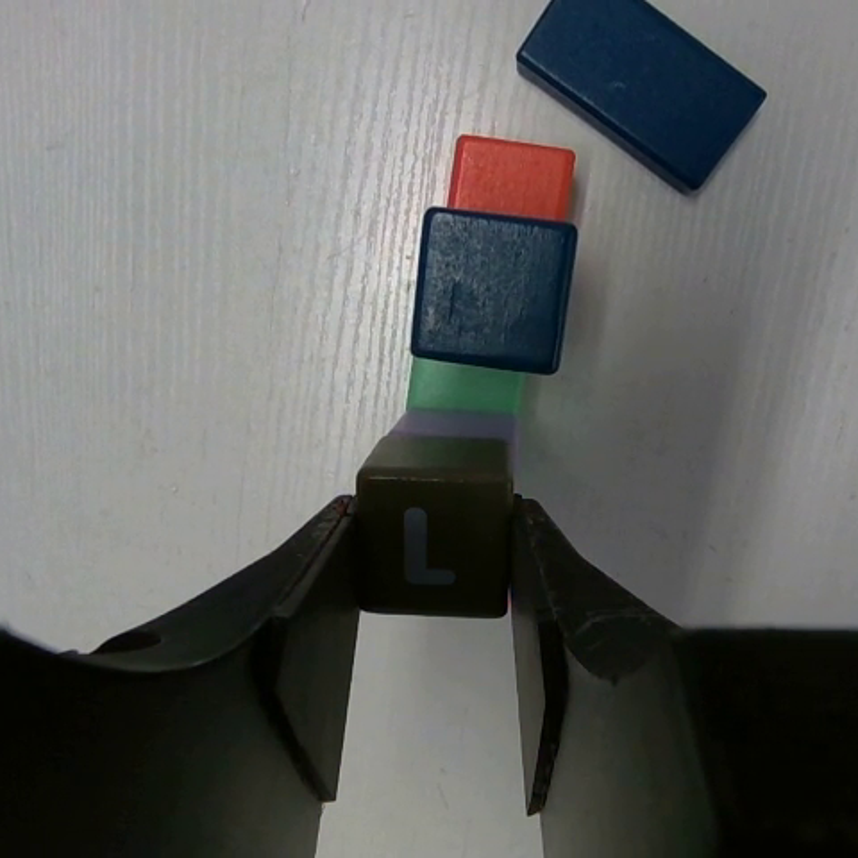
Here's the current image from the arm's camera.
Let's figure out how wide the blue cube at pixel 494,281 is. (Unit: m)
0.029 m
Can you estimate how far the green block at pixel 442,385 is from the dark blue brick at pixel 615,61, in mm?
95 mm
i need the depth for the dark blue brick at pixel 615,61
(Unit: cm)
18.0 cm
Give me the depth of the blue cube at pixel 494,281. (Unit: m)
0.136 m
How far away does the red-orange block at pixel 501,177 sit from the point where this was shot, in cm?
17.4 cm
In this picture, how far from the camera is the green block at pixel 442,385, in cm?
18.1 cm
